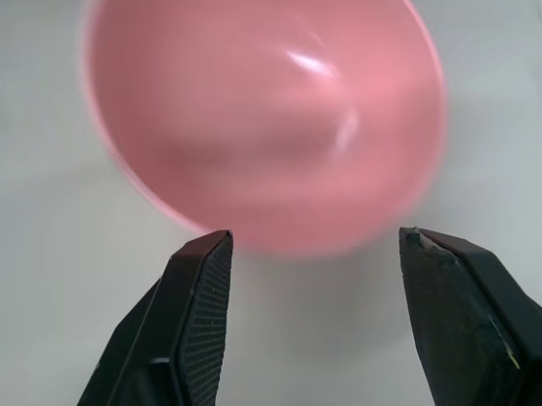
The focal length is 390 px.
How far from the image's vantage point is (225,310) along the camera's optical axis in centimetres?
8.9

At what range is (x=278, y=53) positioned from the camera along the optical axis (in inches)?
7.76

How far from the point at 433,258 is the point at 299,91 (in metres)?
0.141

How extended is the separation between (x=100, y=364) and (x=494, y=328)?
0.062 m

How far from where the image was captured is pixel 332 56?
0.655 feet

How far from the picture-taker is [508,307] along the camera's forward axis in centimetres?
6.1

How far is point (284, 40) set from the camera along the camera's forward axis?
19.6 cm

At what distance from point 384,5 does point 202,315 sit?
175 millimetres

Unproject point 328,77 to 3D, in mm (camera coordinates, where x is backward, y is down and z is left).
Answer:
(-203, -67, -31)

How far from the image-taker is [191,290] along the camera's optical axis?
6.9cm

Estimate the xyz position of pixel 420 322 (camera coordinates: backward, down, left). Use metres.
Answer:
(-0.086, 0.027, -0.034)

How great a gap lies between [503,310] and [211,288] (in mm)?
53

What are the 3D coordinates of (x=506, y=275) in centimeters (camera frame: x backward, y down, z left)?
(-6.9, 1.3, -4.3)

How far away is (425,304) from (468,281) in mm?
16

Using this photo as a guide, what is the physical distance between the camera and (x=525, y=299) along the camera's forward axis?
0.064 metres

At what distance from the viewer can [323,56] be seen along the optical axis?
200mm

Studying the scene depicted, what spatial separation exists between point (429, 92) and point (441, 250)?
0.446 ft

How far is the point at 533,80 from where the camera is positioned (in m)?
0.269
